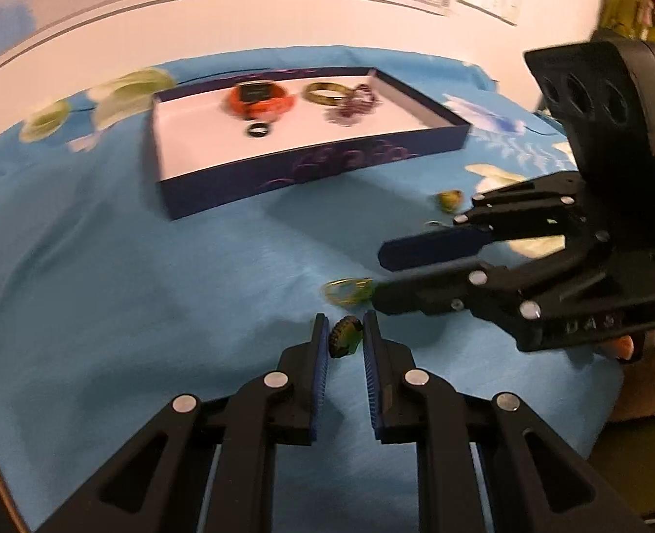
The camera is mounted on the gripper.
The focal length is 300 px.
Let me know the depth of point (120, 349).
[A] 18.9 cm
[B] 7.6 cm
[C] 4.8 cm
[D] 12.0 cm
D
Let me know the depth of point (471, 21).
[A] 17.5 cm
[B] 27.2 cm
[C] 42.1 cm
C
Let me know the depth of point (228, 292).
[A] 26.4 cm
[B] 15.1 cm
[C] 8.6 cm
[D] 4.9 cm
B
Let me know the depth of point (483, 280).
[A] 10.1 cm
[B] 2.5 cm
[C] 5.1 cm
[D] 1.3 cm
A
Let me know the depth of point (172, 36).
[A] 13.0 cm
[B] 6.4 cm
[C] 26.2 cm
C
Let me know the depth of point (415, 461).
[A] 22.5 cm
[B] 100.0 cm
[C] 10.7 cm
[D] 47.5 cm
C
